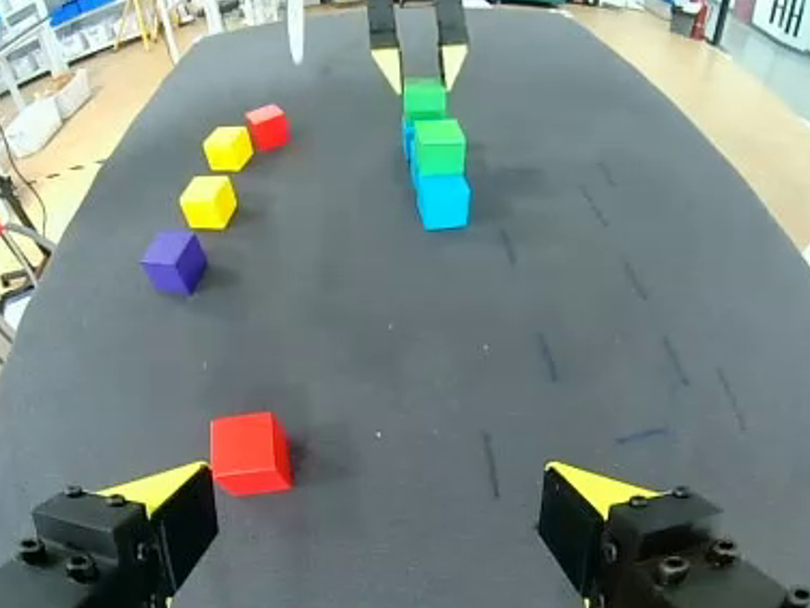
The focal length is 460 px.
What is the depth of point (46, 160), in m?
2.019
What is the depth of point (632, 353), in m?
0.242
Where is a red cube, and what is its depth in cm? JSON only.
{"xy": [248, 450], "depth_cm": 18.8}
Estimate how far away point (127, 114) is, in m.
2.184
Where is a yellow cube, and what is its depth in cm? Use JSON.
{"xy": [211, 198], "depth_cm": 30.3}
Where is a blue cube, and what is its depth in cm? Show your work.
Position in the image: (445, 196)
Endpoints: (416, 204), (468, 201)
Span in pixels = sqrt((468 - 416)**2 + (204 - 201)**2) = 52 px
Physical span ~ 3.5 cm
Depth = focal length * physical span / span in pixels = 460 * 3.5 / 52 = 31.0 cm
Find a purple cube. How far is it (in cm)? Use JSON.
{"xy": [172, 261], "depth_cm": 26.3}
